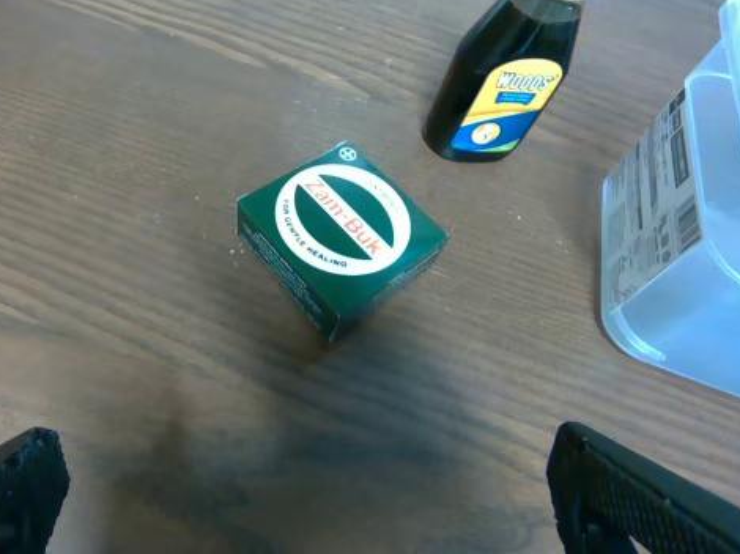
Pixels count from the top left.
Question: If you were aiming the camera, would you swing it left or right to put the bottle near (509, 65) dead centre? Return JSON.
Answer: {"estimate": "right"}

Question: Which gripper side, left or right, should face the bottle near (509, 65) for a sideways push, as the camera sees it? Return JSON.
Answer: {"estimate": "right"}

